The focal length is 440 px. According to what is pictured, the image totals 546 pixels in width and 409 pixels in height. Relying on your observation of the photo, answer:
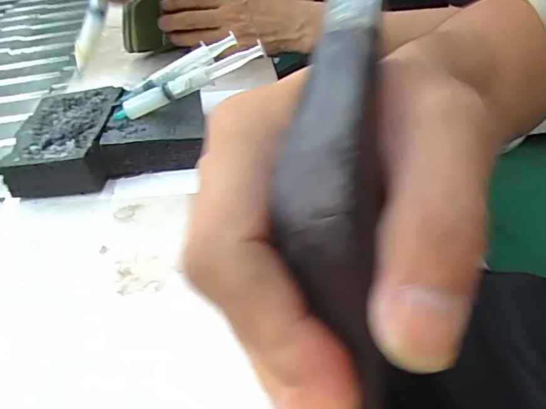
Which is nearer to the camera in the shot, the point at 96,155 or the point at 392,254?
the point at 392,254

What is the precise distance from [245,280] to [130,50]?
0.547 metres

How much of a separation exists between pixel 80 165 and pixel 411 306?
1.033ft

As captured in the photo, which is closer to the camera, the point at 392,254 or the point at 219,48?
the point at 392,254

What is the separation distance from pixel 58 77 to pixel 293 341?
727mm

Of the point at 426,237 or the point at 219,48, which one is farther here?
the point at 219,48

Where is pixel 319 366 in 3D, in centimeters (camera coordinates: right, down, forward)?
(1.0, 3.6, 9.8)

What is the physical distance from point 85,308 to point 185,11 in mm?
390

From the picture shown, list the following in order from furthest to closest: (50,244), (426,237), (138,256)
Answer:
(50,244) → (138,256) → (426,237)

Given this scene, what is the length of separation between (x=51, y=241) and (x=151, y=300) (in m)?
0.122

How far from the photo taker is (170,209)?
334 mm

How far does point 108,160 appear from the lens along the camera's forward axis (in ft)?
1.204

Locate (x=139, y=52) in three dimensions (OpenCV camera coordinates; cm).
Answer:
(-16.8, -19.3, 55.6)

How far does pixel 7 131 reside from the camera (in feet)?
1.838

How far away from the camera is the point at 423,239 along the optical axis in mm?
95

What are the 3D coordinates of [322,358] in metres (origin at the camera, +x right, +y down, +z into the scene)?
(0.011, 0.035, 0.099)

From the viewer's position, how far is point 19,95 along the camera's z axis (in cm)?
64.9

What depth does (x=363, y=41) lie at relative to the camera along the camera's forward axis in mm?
114

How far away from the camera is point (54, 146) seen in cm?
37.2

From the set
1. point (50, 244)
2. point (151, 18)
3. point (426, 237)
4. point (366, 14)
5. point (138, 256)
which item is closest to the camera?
point (426, 237)

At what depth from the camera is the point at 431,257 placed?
9.4 centimetres

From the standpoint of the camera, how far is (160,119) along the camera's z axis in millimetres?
384

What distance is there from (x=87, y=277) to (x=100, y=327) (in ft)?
0.155
